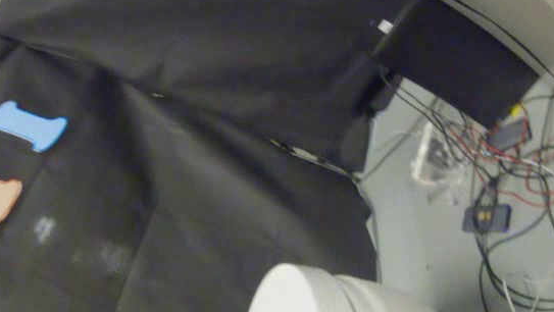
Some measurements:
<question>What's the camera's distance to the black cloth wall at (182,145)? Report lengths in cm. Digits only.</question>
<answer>98.5</answer>
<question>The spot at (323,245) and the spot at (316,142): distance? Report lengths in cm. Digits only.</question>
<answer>41.4</answer>
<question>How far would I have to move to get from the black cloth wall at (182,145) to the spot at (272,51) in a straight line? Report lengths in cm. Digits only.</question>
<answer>44.5</answer>
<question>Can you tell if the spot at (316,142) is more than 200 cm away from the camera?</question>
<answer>No</answer>
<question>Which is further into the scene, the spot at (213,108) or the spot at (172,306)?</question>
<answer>spot at (213,108)</answer>
